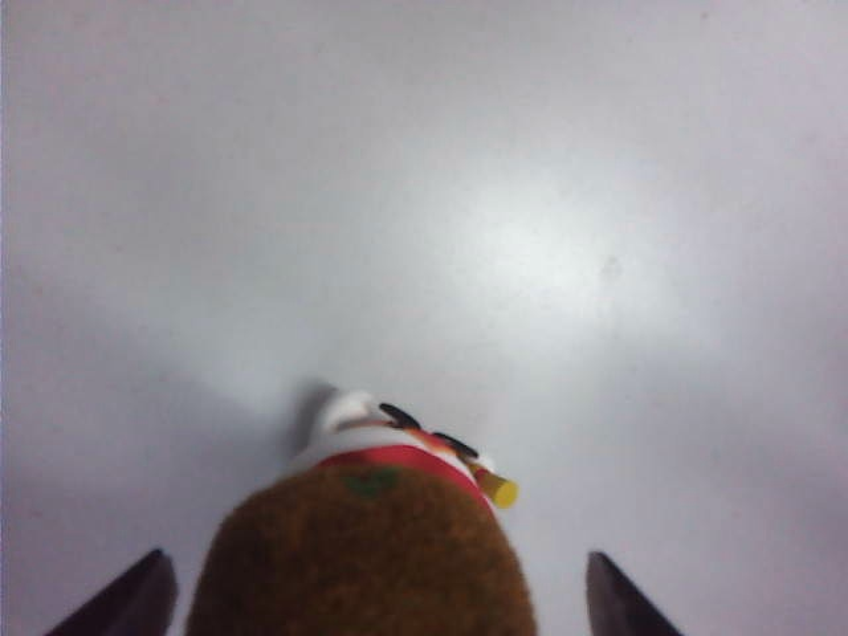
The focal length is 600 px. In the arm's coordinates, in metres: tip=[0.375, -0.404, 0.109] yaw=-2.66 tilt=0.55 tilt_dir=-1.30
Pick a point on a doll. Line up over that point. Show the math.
Doll: at (399, 444)
Where the gripper would land: (376, 560)
Error right in the picture ≈ 0.006 m
Error up in the picture ≈ 0.011 m
Picture right, in the arm's axes = (cos(yaw), sin(yaw)) = (cos(-2.66), sin(-2.66)) = (-0.886, -0.463)
Picture up, in the arm's axes = (-sin(yaw), cos(yaw)) = (0.463, -0.886)
Move = error right × picture right + error up × picture up = 0.006 × (-0.886, -0.463) + 0.011 × (0.463, -0.886) = (0.000, -0.013) m
Target = tip + move = (0.375, -0.404) + (0.000, -0.013) = (0.375, -0.417) m
Distance to move = √(0.000² + (-0.013)²) = 0.013 m
Already lined up (within 0.02 m)? 0.013 < 0.02, so yes
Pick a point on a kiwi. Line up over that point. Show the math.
Kiwi: at (365, 558)
Where the gripper would land: (376, 560)
Error right in the picture ≈ -0.003 m
Error up in the picture ≈ 0.008 m
Picture right, in the arm's axes = (cos(yaw), sin(yaw)) = (cos(-2.66), sin(-2.66)) = (-0.886, -0.463)
Picture up, in the arm's axes = (-sin(yaw), cos(yaw)) = (0.463, -0.886)
Move = error right × picture right + error up × picture up = -0.003 × (-0.886, -0.463) + 0.008 × (0.463, -0.886) = (0.006, -0.006) m
Target = tip + move = (0.375, -0.404) + (0.006, -0.006) = (0.381, -0.410) m
Distance to move = √(0.006² + (-0.006)²) = 0.008 m
Already lined up (within 0.02 m)? 0.008 < 0.02, so yes
